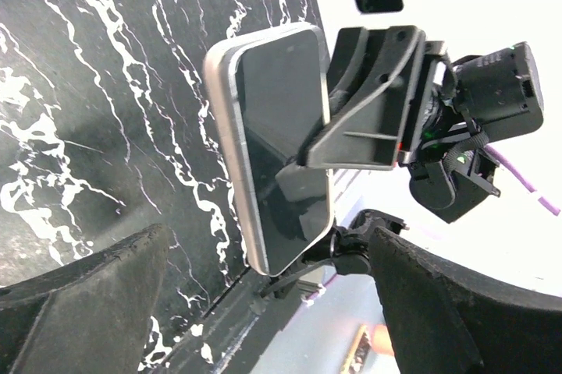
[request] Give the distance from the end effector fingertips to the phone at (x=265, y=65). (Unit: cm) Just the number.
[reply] 7.9
